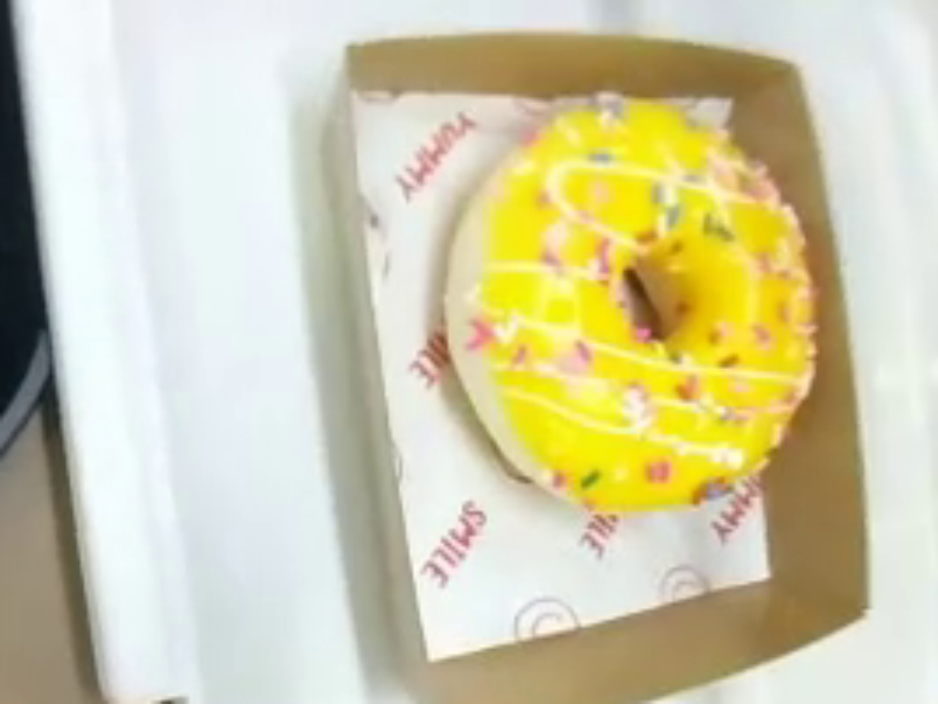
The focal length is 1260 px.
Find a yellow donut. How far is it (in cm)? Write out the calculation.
Location: (631, 292)
Endpoints: (631, 103), (631, 509)
Apparent span = 509 - 103 = 406 px
Actual span ≈ 9.1 cm
Depth = focal length · actual span / apparent span = 1260 · 9.1 / 406 = 28.2 cm
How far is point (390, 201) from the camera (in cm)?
28.0
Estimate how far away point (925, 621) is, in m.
0.348
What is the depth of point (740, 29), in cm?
33.1
